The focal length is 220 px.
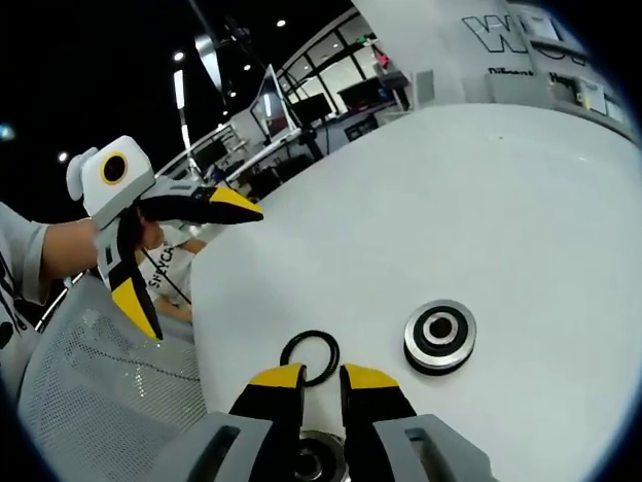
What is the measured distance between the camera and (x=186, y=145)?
146.93 inches

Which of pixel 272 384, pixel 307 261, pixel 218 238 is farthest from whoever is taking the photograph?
pixel 218 238

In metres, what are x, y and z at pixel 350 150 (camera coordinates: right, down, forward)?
(0.083, -0.260, 0.585)

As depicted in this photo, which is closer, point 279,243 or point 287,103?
point 279,243

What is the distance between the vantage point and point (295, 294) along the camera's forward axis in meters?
0.205

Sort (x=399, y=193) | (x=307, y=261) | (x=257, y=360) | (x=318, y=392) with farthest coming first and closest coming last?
(x=399, y=193)
(x=307, y=261)
(x=257, y=360)
(x=318, y=392)

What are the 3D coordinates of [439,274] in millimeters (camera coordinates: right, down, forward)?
(91, 24, 147)

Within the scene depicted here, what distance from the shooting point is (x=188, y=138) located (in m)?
3.645

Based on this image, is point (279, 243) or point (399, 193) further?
point (279, 243)

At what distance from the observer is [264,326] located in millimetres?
187

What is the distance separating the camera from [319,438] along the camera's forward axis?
77 millimetres

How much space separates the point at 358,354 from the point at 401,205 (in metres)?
0.180

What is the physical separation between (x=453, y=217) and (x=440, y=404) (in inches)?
6.64

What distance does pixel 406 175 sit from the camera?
0.302m

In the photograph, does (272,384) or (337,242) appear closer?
(272,384)

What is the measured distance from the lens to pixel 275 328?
0.181 m

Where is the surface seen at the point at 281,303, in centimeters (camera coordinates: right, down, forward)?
(-3.9, 6.0, 20.4)

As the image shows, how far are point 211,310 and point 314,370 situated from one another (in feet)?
0.609

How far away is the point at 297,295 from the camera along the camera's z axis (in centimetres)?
20.3

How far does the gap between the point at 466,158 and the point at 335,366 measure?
341mm

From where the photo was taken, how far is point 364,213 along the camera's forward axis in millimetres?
266

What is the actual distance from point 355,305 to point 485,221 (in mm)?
145

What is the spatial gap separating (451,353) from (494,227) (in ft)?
0.439
